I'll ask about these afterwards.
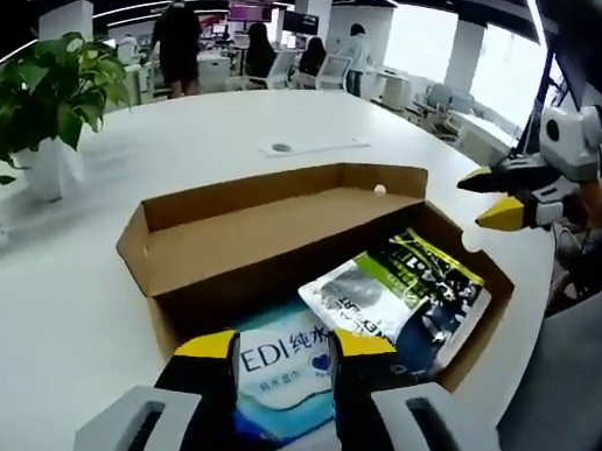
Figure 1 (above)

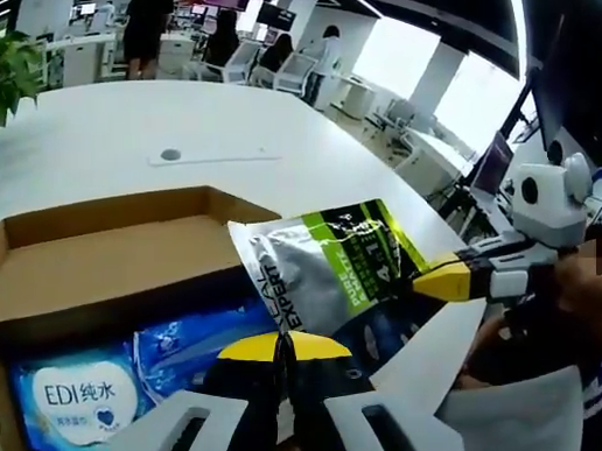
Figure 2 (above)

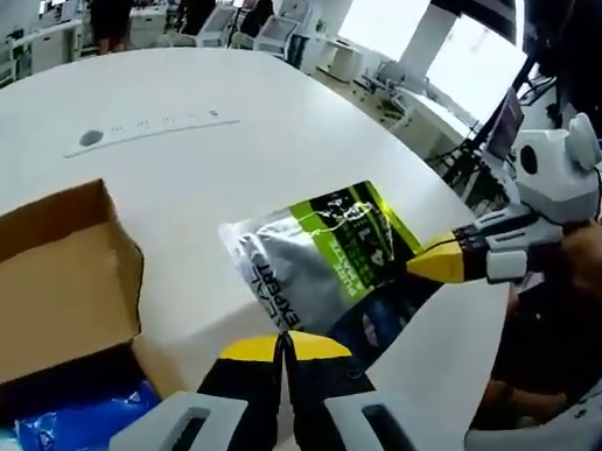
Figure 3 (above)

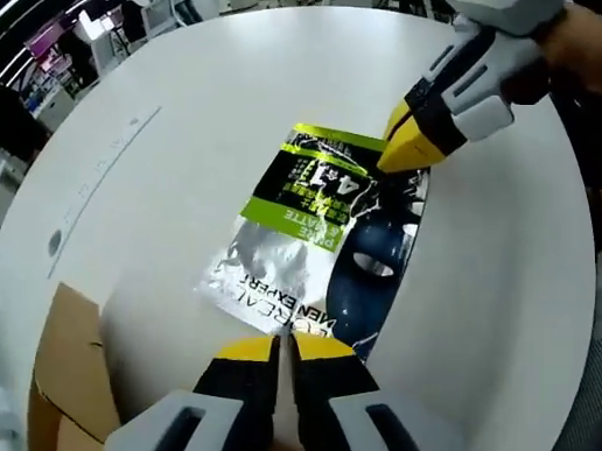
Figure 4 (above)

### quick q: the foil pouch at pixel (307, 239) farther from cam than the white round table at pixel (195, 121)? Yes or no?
no

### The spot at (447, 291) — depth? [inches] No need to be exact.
approximately 5 inches

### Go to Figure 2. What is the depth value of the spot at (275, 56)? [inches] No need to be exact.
approximately 100 inches

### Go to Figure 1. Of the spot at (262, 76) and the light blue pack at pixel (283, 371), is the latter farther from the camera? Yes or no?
no

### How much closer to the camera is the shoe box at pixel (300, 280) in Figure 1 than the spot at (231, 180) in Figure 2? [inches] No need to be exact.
8 inches

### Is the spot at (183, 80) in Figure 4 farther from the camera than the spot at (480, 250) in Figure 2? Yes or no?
yes

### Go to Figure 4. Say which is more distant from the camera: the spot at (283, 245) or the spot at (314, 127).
the spot at (314, 127)

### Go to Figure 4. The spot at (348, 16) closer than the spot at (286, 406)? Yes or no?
no

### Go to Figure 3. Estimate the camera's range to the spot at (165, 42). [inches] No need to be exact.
approximately 66 inches

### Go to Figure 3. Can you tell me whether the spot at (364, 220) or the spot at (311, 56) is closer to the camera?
the spot at (364, 220)

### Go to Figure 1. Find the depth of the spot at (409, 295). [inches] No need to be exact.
approximately 8 inches

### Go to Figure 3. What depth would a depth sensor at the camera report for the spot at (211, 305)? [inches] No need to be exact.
approximately 7 inches

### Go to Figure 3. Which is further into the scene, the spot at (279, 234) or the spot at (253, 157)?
the spot at (253, 157)

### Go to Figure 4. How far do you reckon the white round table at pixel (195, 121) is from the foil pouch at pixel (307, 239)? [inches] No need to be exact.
approximately 8 inches

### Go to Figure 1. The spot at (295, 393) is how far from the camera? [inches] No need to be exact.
approximately 6 inches

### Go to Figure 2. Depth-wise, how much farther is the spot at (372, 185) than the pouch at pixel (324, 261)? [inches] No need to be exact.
approximately 19 inches

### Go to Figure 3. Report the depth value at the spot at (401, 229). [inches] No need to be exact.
approximately 8 inches

